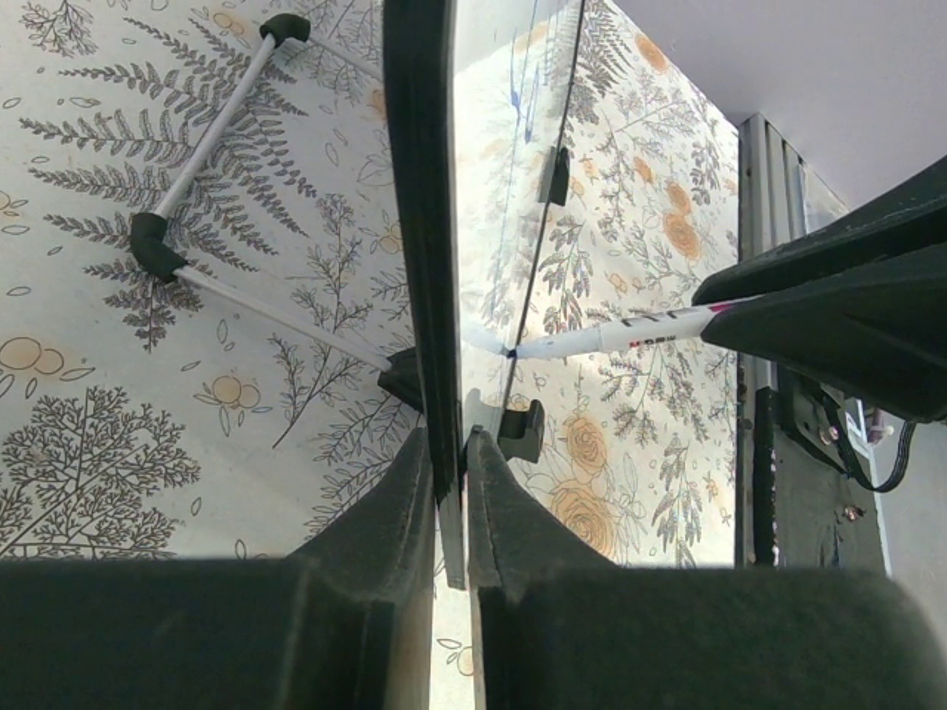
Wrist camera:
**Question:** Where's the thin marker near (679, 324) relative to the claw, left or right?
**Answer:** right

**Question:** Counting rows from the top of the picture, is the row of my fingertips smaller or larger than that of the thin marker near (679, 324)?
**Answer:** larger

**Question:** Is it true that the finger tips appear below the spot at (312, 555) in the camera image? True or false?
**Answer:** false

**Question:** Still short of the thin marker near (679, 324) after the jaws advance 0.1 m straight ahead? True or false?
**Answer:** false

